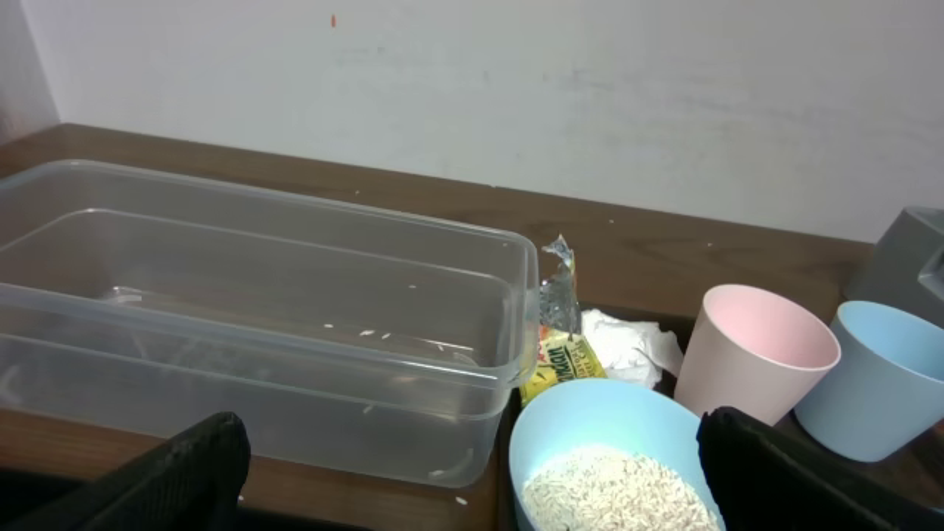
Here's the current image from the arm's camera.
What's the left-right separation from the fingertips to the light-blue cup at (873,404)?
23.5 cm right
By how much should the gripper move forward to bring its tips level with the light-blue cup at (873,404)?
Approximately 14.5 cm
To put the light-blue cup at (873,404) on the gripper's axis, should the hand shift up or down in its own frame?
Down
